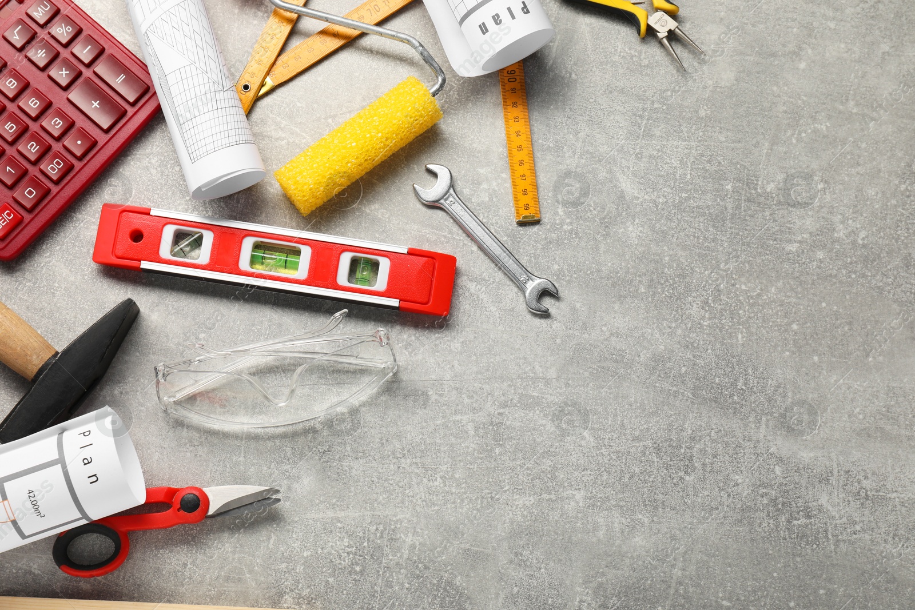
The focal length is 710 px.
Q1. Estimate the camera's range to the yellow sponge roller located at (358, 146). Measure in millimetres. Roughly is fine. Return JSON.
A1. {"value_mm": 450}

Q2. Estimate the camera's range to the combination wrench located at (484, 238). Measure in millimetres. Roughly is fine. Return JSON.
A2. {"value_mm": 472}

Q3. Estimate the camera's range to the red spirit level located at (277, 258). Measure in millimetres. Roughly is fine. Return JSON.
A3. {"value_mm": 460}

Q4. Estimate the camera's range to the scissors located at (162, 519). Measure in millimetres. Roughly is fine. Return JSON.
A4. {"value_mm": 432}

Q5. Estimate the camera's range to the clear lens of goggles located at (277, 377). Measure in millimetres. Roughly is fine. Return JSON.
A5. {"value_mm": 471}

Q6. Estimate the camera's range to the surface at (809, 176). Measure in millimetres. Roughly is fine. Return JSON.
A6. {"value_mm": 486}

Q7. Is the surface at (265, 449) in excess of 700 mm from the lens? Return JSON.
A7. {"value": false}

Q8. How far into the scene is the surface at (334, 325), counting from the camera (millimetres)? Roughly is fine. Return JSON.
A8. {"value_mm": 468}

